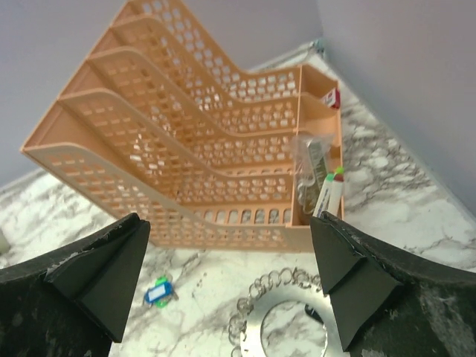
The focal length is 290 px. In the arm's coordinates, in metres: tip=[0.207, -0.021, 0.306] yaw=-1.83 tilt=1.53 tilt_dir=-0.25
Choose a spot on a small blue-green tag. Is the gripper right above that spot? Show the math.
Small blue-green tag: at (158, 291)
Where the gripper would land: (312, 329)
Gap right in the picture ≈ -0.229 m
Gap up in the picture ≈ 0.069 m
Picture right, in the arm's axes = (cos(yaw), sin(yaw)) = (cos(-1.83), sin(-1.83)) = (-0.256, -0.967)
Picture up, in the arm's axes = (-sin(yaw), cos(yaw)) = (0.967, -0.256)
Move = gap right × picture right + gap up × picture up = -0.229 × (-0.256, -0.967) + 0.069 × (0.967, -0.256) = (0.125, 0.204) m
New position = tip + move = (0.207, -0.021) + (0.125, 0.204) = (0.332, 0.183) m
Distance to move = √(0.125² + 0.204²) = 0.239 m
Lined up (within 0.02 m)? 0.239 ≥ 0.02, so no
